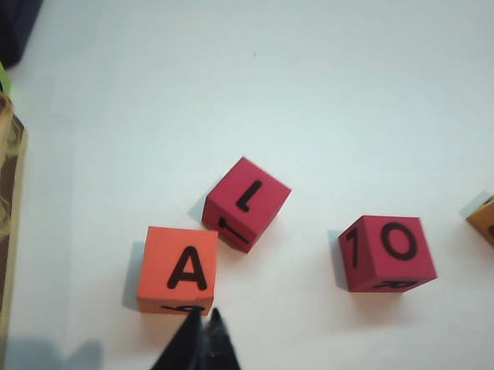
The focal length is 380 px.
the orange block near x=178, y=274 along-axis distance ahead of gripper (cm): 13
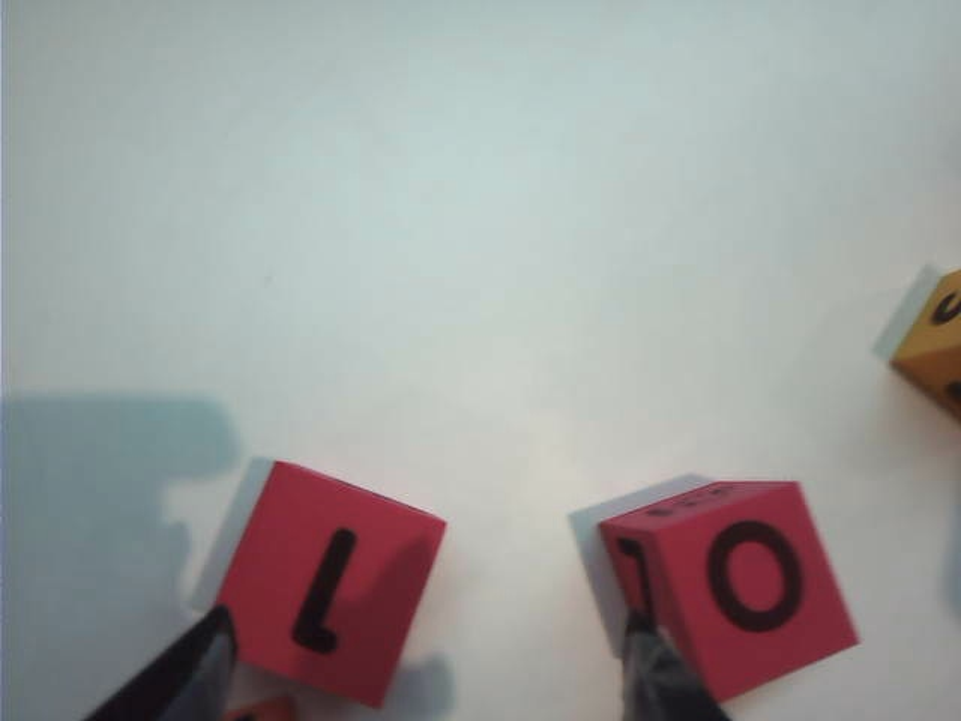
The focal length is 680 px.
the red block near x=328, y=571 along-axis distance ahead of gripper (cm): 7
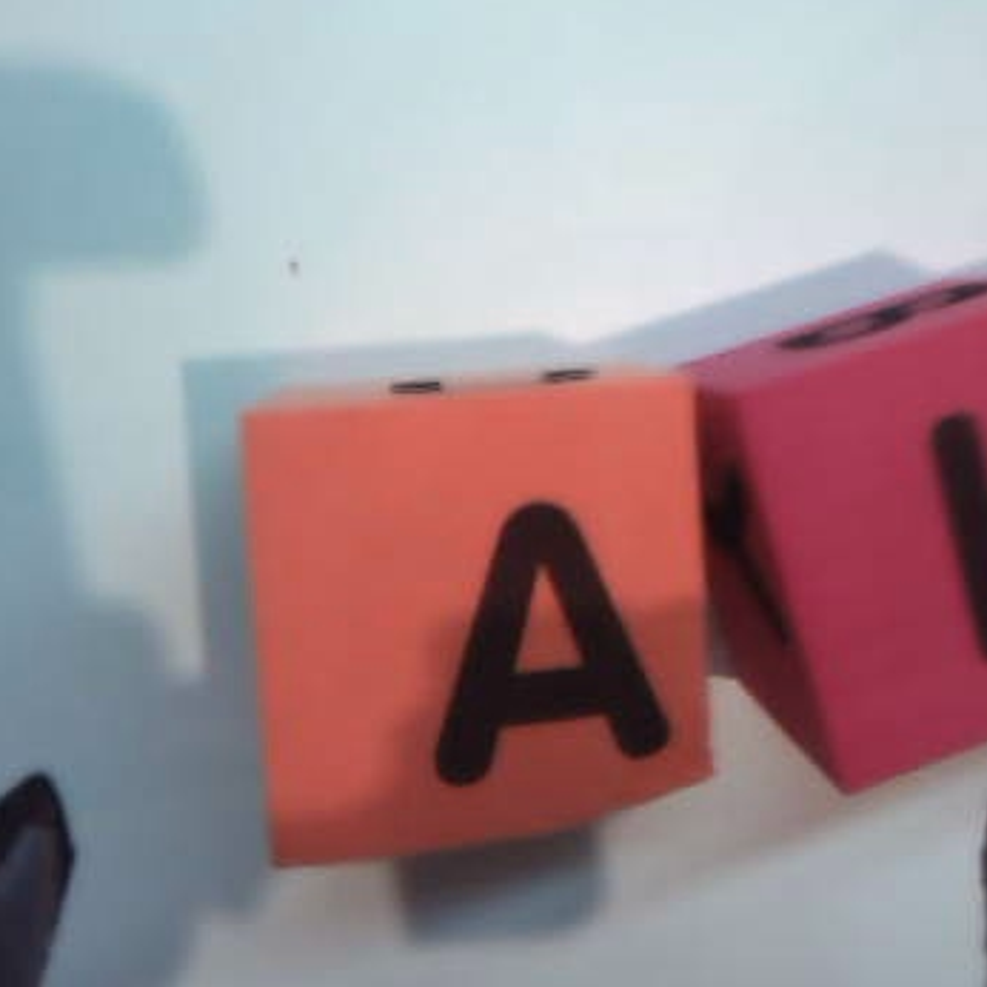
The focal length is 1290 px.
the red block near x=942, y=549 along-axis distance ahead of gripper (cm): 6
